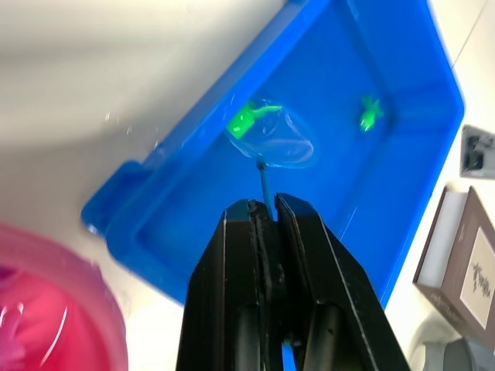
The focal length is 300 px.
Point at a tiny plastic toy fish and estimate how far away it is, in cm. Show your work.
Location: (372, 112)
Endpoints: (370, 128), (373, 99)
Size in the image = √((373 - 370)² + (128 - 99)²) = 29 px
True size ≈ 2.9 cm
Depth = focal length · true size / size in the image = 300 · 2.9 / 29 = 30.0 cm
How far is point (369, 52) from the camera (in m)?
0.269
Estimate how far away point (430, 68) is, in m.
0.258
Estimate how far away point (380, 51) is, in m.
0.264
